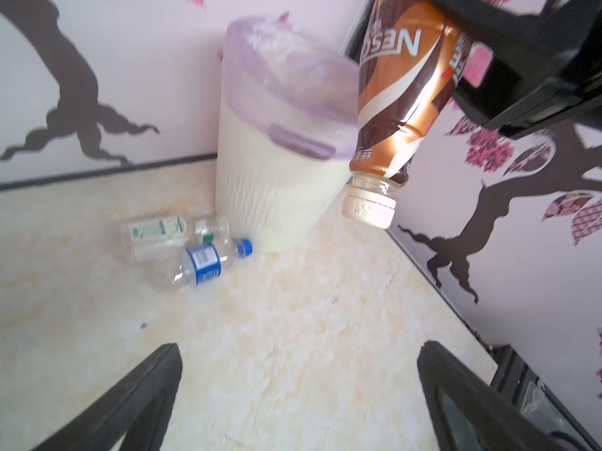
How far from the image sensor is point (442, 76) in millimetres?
136

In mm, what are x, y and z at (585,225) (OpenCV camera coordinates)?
(503, 0, 449)

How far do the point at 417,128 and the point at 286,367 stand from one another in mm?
379

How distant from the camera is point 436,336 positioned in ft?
1.788

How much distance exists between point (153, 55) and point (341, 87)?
0.342m

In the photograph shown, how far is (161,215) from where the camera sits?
47.4 cm

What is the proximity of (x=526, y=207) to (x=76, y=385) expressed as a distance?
0.777m

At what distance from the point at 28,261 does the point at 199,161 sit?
350 millimetres

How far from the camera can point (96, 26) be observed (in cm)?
36.1

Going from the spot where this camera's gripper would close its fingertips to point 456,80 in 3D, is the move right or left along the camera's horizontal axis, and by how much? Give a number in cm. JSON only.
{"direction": "right", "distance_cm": 9.1}

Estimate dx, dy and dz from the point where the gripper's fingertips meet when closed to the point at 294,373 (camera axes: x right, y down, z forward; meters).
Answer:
(-0.008, 0.170, 0.307)

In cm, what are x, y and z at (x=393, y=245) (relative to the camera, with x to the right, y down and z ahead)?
(24.2, 4.8, 66.1)

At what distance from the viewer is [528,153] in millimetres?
478

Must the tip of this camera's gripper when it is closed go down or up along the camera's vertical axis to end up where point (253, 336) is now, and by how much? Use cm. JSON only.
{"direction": "down", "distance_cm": 11.9}

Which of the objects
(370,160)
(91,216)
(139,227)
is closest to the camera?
(370,160)

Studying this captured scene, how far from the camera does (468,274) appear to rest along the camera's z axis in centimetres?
62.7

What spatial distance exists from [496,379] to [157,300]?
2.196ft

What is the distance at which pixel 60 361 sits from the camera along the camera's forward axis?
315 mm

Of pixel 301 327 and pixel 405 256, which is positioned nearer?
pixel 301 327

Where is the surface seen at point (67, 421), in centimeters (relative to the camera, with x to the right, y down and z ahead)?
(-26.4, 20.7, 29.0)

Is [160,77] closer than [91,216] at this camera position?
No

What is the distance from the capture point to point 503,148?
0.503 m

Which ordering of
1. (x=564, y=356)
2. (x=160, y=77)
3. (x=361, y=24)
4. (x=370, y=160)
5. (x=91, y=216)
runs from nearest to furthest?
(x=370, y=160) < (x=91, y=216) < (x=160, y=77) < (x=564, y=356) < (x=361, y=24)

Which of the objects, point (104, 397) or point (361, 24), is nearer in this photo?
point (104, 397)

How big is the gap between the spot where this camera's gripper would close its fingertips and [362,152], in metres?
0.115

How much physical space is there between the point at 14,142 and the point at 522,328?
1.035m

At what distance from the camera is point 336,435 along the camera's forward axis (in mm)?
379
